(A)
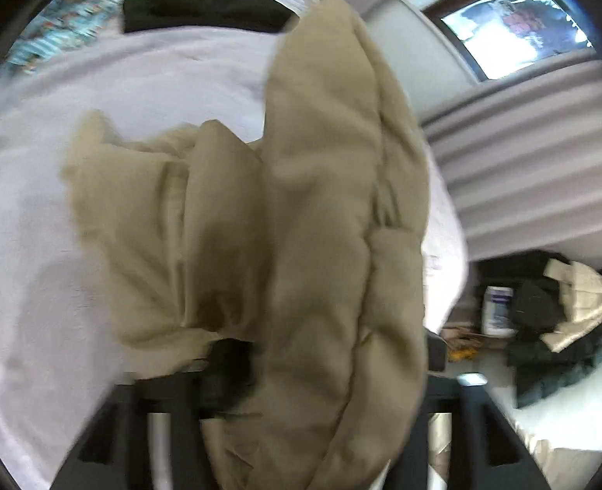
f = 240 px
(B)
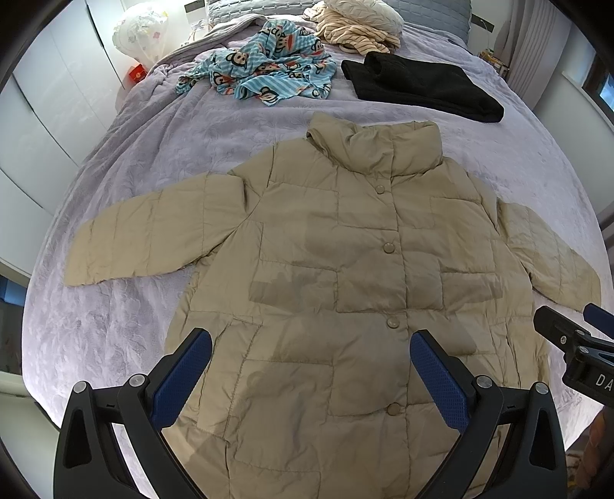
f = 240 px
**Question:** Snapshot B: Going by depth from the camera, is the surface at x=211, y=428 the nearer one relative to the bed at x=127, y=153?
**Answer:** Yes

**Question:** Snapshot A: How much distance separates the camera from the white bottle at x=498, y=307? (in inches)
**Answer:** Its depth is about 33.4 inches.

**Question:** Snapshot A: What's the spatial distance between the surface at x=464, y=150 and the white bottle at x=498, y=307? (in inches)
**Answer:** Somewhere around 31.9 inches.

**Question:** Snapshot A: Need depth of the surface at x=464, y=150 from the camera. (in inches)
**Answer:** 38.3 inches, roughly.

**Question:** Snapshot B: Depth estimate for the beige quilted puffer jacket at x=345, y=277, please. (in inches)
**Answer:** Approximately 11.3 inches.

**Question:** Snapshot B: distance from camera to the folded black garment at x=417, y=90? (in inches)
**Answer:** Roughly 17.6 inches from the viewpoint.

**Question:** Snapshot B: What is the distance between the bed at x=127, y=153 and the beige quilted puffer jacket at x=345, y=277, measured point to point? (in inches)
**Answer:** That's roughly 22.8 inches.

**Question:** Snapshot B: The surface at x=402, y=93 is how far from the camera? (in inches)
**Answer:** Maybe 17.8 inches.

